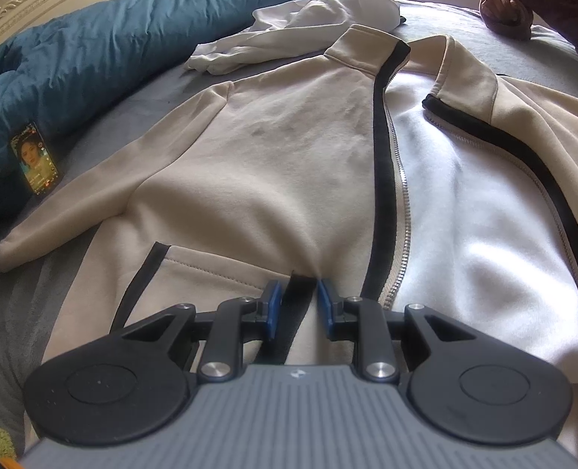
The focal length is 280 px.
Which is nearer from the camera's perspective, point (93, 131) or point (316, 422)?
point (316, 422)

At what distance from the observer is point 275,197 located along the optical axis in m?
0.170

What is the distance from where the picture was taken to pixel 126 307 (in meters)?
0.157

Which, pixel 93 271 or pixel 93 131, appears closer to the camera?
pixel 93 271

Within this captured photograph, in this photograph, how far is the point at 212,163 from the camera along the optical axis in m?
0.208

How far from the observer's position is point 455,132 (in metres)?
0.179

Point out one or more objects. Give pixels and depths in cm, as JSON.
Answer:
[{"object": "beige jacket", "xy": [263, 159], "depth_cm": 19.9}, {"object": "grey bed", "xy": [117, 110], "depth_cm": 48.0}]

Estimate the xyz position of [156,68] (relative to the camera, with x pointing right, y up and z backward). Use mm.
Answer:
(-316, 387, -521)

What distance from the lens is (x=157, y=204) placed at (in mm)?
199

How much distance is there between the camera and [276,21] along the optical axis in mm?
438

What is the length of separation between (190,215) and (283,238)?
2.82 inches

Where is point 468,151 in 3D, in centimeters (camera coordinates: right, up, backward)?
(13.2, 6.1, -16.8)

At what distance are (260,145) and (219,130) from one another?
0.058m

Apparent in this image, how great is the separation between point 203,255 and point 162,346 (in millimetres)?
105

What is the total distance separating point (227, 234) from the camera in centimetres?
16.5

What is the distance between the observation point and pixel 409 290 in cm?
11.8

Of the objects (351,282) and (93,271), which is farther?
(93,271)

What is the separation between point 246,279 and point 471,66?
25.1 cm
